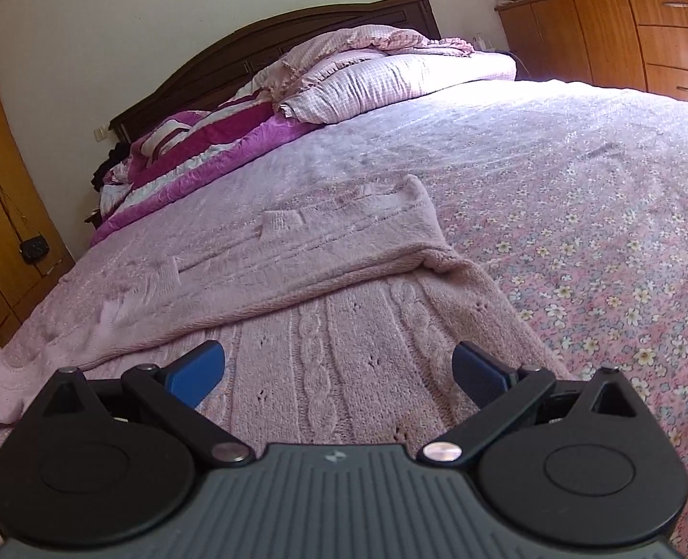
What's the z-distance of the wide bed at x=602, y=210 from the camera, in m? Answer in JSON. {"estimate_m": 0.239}
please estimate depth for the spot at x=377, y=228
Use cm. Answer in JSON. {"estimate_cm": 31.9}
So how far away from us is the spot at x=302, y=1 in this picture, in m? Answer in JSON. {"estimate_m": 1.662}
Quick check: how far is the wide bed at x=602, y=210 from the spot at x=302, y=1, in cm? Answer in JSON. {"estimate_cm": 218.4}
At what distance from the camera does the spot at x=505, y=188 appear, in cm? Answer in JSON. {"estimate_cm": 33.1}
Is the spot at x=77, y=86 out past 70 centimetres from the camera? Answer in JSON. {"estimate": true}
